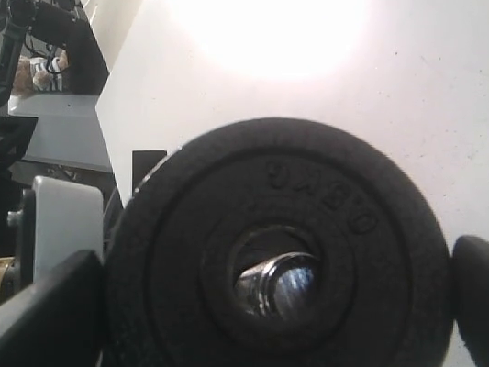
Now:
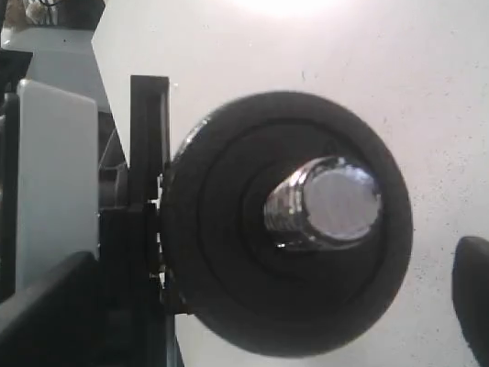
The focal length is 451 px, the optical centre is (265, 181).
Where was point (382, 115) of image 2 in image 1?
hidden
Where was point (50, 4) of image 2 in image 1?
[56, 72]
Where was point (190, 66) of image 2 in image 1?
[187, 130]
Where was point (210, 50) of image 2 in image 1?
[206, 115]
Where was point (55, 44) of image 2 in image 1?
[60, 109]
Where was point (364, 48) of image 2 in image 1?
[345, 113]
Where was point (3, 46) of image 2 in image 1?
[10, 112]
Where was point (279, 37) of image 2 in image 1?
[269, 103]
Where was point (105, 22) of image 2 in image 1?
[108, 90]
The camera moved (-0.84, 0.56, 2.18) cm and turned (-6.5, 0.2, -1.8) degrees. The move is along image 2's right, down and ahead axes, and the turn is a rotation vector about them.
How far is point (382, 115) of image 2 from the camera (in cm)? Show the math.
Same point in image 1: hidden, so can't triangulate
Estimated depth ~ 34.0 cm
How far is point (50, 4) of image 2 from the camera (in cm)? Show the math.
Same point in image 1: (56, 72)
Lens distortion: small
With the camera's turn undone = (56, 72) rotated by (6.5, -0.2, 1.8) degrees = (51, 9)
Shift in y = 9 - 4 = 5 px, too small to triangulate
Estimated depth ~ 155.1 cm
